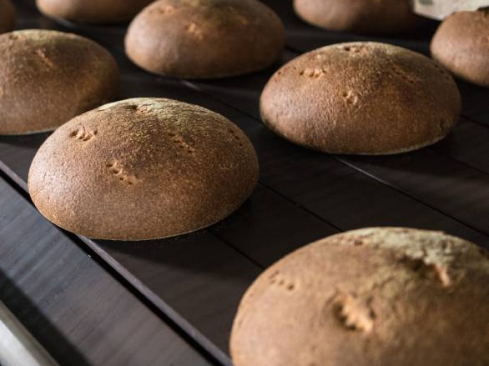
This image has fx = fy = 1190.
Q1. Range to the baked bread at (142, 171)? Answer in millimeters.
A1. I'd say 1003 millimeters.

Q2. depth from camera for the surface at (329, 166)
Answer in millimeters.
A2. It's 1100 millimeters away.

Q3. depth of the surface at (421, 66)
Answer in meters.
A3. About 1.134 meters from the camera.

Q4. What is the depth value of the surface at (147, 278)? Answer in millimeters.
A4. I'd say 961 millimeters.

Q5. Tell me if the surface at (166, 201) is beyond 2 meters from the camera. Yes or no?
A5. no

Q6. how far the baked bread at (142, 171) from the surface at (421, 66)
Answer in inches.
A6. Around 12.3 inches.

